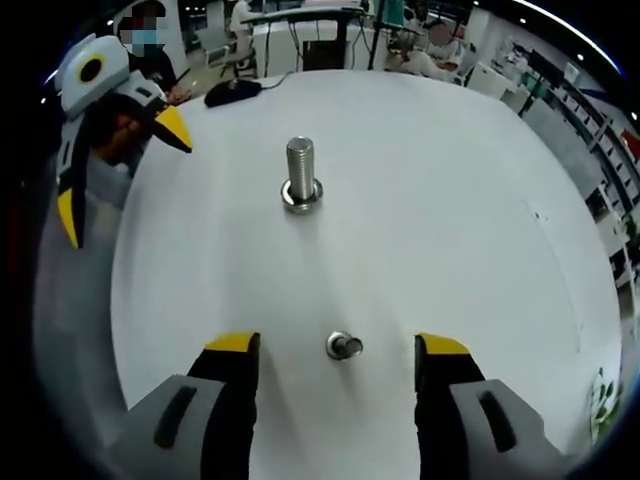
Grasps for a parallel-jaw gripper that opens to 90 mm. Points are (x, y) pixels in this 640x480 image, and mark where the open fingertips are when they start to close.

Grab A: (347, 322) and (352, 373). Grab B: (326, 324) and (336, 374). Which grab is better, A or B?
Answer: A

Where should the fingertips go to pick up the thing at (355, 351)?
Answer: [[314, 348], [376, 345]]

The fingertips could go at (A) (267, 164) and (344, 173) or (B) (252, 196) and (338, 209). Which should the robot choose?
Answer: A

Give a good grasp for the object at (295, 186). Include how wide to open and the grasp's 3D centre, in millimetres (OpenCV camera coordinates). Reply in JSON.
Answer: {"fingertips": [[276, 178], [328, 173]], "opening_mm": 41, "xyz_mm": [-20, -54, 160]}

